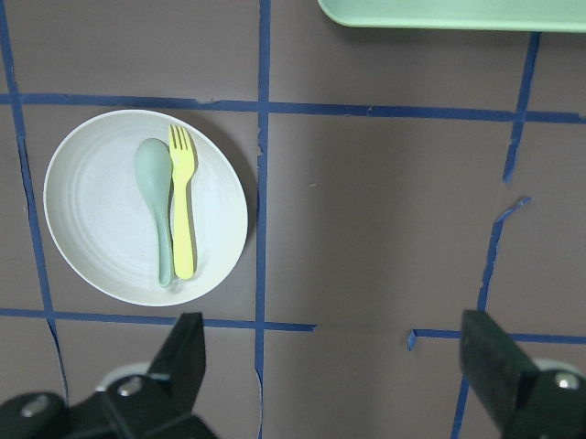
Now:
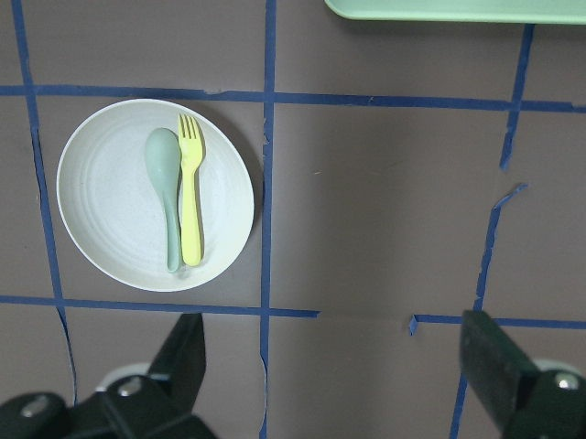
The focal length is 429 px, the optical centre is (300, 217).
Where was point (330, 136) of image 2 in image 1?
[326, 147]
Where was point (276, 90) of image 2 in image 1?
[270, 99]
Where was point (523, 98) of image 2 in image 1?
[528, 108]
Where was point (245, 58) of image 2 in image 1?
[239, 67]
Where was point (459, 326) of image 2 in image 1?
[459, 338]
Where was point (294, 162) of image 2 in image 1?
[289, 174]
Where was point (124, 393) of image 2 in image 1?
on the gripper
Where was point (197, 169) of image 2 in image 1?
[189, 181]
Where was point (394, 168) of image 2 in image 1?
[393, 181]
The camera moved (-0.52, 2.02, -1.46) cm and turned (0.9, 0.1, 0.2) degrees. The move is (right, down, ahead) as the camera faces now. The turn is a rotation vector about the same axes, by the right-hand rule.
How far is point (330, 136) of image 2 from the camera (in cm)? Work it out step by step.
In image 1: (326, 147)
Lens distortion: small
Corrected for the turn = (326, 147) rotated by (-0.9, -0.1, -0.2) degrees = (325, 154)
Parallax in y = 154 - 136 = 18 px
Pixels from centre = 154 - 217 = -63 px
Depth = (focal length * move down - pixels from centre * move ahead) / parallax = (429 * 2.02 - (-63) * (-1.46)) / 18 = (866.58 - 91.98) / 18 = 774.6 / 18 = 43.0 cm
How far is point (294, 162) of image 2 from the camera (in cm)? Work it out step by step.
In image 1: (289, 174)
Lens distortion: small
Corrected for the turn = (289, 174) rotated by (-0.9, -0.1, -0.2) degrees = (288, 181)
Parallax in y = 181 - 162 = 19 px
Pixels from centre = 181 - 217 = -36 px
Depth = (focal length * move down - pixels from centre * move ahead) / parallax = (429 * 2.02 - (-36) * (-1.46)) / 19 = (866.58 - 52.56) / 19 = 814.02 / 19 = 42.8 cm
